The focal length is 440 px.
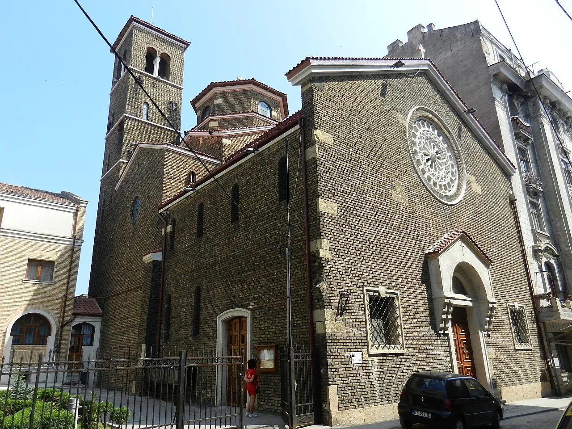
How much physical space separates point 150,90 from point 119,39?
594 cm

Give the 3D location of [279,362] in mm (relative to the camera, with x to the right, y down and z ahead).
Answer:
(-171, 3650, 10766)

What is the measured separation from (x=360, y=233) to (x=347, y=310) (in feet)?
6.84

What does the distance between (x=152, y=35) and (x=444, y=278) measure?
2701 centimetres

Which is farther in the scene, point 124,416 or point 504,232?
point 504,232

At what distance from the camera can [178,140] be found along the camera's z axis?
96.7ft

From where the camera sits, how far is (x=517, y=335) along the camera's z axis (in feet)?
49.7

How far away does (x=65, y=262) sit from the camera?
21.5 metres

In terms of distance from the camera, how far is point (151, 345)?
51.1ft

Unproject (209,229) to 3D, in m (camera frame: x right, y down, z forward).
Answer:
(-2.55, 0.49, 14.56)

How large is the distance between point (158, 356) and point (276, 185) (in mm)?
7867

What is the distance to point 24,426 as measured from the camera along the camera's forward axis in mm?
7203

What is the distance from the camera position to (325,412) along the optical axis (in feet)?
29.6

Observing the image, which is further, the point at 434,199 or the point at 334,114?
the point at 434,199

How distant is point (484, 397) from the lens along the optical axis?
31.7ft

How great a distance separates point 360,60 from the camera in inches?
512

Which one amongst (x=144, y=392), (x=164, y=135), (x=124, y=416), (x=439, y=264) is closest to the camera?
(x=124, y=416)

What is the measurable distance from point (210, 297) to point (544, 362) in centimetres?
1211

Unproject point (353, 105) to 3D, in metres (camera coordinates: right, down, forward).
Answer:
(1.94, -3.13, 12.48)

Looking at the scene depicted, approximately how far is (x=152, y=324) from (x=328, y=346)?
8.89 meters

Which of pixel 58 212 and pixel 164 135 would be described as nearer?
pixel 58 212

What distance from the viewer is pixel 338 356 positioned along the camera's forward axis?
943cm

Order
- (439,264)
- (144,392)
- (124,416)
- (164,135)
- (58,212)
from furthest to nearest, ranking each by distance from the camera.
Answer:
(164,135) → (58,212) → (144,392) → (439,264) → (124,416)
